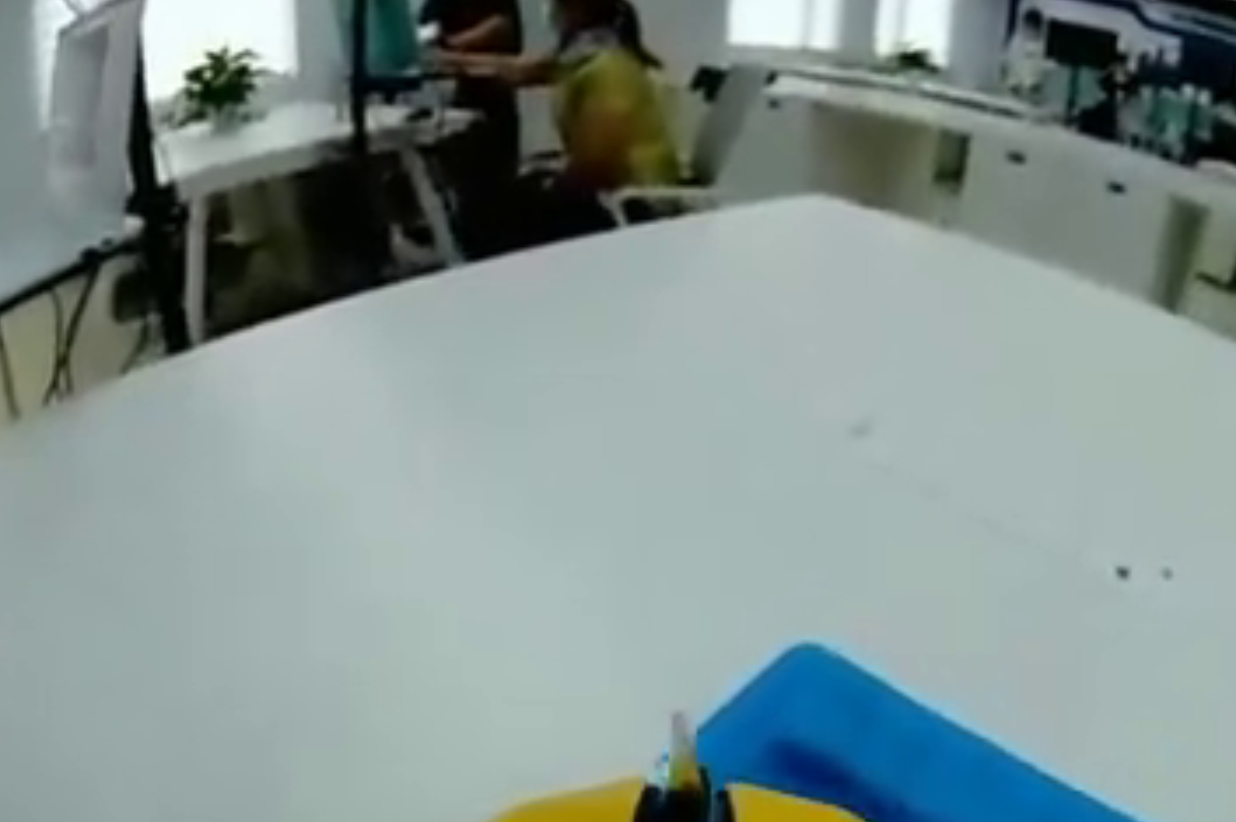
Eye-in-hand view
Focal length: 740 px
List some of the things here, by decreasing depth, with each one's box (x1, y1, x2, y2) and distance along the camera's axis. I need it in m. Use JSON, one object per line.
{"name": "computer monitor", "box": [1043, 17, 1120, 70], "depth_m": 3.994}
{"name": "green potted plant", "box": [175, 49, 259, 129], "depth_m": 2.295}
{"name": "office chair", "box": [606, 63, 770, 224], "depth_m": 1.978}
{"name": "white desk", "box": [158, 101, 459, 343], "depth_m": 1.868}

